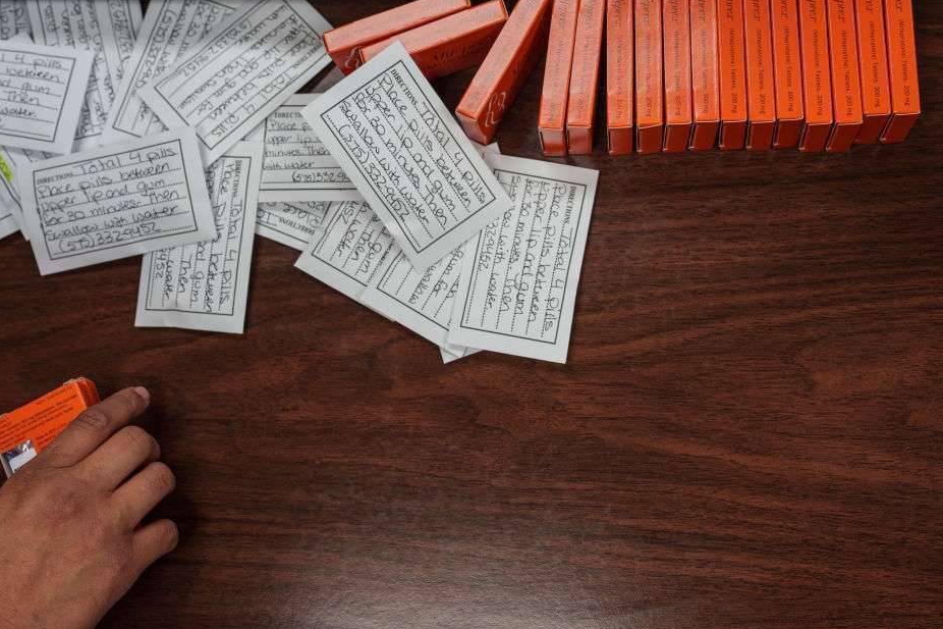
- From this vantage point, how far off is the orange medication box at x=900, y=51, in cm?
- 55.5 cm
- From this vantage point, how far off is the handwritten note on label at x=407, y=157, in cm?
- 58.5 cm
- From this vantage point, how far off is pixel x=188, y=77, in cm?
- 61.6 cm
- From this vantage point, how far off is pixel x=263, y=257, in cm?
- 60.8 cm
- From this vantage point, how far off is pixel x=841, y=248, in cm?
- 57.4 cm
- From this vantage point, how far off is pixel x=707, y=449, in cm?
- 57.1 cm
